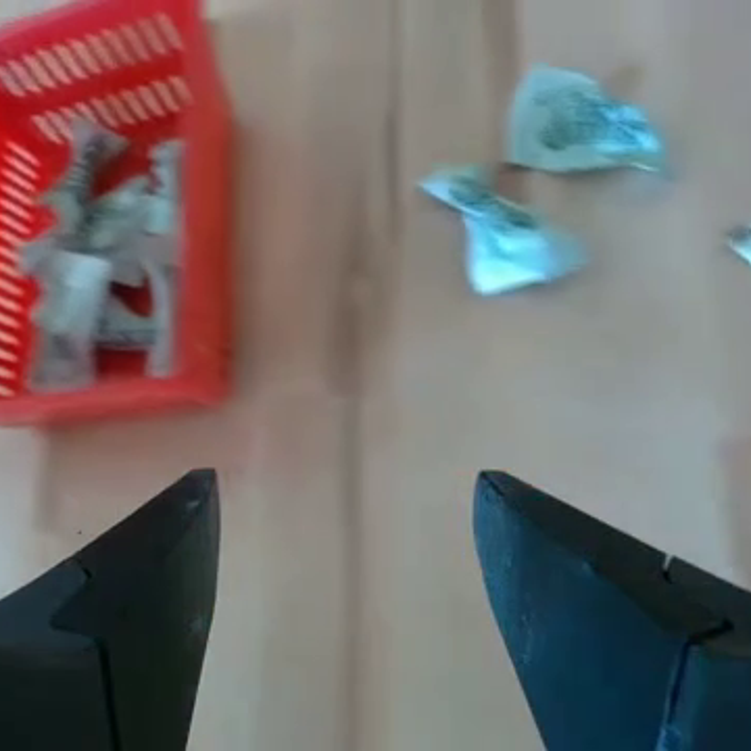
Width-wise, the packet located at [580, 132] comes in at 1.6 inches.
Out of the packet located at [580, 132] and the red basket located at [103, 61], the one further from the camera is the red basket.
